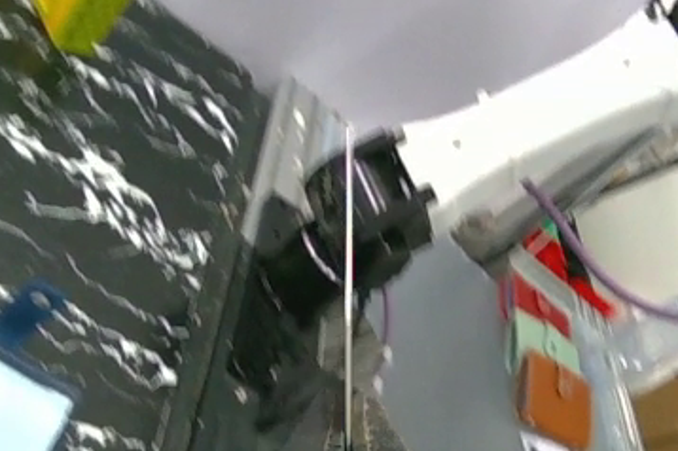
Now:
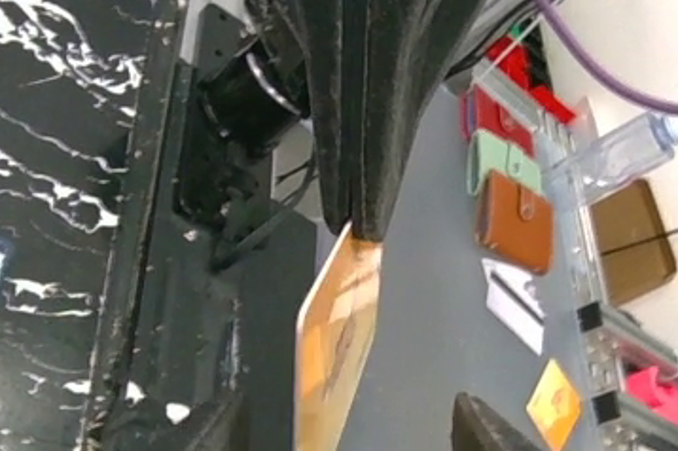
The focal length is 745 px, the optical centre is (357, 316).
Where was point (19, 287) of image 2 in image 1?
[81, 431]
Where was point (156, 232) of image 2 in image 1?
[210, 391]
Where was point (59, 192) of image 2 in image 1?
[126, 348]
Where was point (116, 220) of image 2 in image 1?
[175, 379]
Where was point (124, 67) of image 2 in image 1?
[193, 244]
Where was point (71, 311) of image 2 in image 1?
out of view
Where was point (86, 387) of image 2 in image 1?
out of view
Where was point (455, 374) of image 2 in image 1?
out of view
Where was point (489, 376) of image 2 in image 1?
out of view
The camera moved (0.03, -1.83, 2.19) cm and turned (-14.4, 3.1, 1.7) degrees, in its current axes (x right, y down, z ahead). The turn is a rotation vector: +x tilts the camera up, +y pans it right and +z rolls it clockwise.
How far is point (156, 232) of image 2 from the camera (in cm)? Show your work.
Match in image 1: (210, 391)
Lens distortion: small
Corrected for the turn = (210, 391) rotated by (14.4, -3.1, -1.7) degrees = (166, 207)
Parallax in y = 207 − 232 = -25 px
Pixels from centre = 207 − 316 = -109 px
Depth = (focal length × move down − pixels from centre × move ahead) / parallax = (745 × (-1.83) − (-109) × 2.19) / (-25) = (-1363.35 − (-238.71)) / (-25) = -1124.64 / (-25) = 45.0 cm
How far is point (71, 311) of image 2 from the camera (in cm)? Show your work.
Match in image 1: out of view, so can't triangulate
Depth by eye ≈ 39.1 cm
